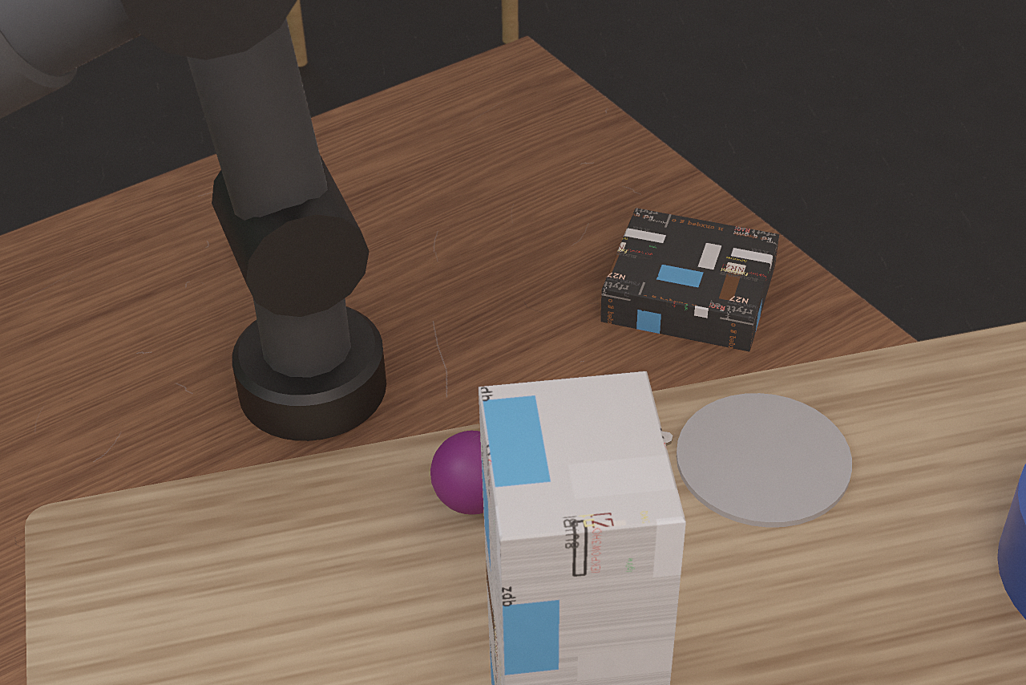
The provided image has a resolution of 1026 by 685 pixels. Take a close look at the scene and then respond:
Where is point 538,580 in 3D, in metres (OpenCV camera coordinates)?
(0.009, 0.084, 0.541)

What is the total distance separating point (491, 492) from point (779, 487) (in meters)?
0.280

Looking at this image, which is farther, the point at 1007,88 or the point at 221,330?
the point at 1007,88

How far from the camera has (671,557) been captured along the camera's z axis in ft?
1.774

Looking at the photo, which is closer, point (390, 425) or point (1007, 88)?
point (390, 425)

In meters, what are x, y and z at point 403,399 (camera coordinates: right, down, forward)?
(-0.061, 0.032, 0.846)

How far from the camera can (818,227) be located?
234.2 cm

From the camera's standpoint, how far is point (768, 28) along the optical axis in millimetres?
2755

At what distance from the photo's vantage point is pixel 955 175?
2432 mm

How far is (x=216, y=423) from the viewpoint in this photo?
0.835 m

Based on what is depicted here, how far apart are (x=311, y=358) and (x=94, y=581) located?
0.157 meters

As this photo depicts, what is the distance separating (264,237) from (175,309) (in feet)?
0.652

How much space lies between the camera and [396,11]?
281.6 centimetres

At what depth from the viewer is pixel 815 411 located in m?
0.828

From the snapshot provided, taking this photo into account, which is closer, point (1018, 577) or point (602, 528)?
point (602, 528)

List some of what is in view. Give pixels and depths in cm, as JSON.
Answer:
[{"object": "box", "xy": [579, 533], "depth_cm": 52.5}]

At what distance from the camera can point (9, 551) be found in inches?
30.38

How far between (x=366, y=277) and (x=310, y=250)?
181 millimetres
